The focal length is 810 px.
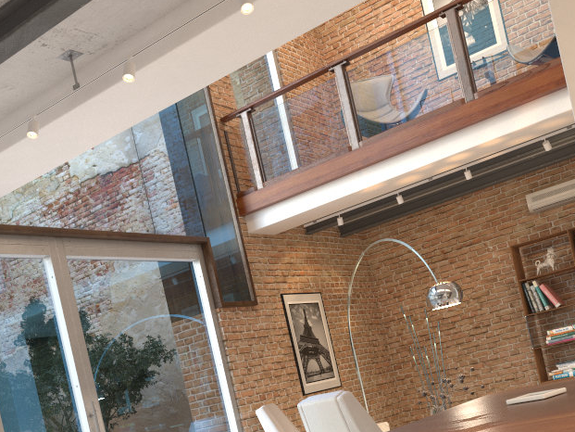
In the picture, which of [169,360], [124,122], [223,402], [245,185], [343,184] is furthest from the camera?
[245,185]

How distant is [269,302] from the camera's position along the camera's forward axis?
9.00 m

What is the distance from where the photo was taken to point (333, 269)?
34.5ft

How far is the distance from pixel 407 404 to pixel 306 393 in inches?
99.5

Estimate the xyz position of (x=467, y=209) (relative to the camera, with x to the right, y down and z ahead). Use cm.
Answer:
(228, -4, 1083)

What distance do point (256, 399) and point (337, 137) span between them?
2.75 m

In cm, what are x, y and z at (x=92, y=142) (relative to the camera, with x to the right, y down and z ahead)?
(-123, -46, 525)

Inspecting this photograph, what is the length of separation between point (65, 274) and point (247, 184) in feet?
9.75

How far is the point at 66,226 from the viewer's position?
757cm

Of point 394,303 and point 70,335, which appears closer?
point 70,335

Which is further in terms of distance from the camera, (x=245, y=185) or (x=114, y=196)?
(x=245, y=185)

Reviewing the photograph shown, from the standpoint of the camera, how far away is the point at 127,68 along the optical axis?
13.9 feet

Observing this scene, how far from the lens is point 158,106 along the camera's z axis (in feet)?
16.3

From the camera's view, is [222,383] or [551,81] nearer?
[551,81]

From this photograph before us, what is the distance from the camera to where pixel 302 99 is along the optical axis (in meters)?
8.80

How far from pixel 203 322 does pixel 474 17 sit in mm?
3670

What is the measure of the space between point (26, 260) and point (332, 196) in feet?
11.1

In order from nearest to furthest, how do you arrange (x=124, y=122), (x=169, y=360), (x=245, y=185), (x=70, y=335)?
1. (x=124, y=122)
2. (x=70, y=335)
3. (x=169, y=360)
4. (x=245, y=185)

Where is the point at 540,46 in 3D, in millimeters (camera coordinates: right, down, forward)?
(2127, -1370, 7614)

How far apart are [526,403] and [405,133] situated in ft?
21.3

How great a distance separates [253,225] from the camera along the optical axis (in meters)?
9.05

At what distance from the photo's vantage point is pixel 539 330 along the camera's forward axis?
10.2 metres

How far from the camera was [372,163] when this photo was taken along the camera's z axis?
8313 millimetres
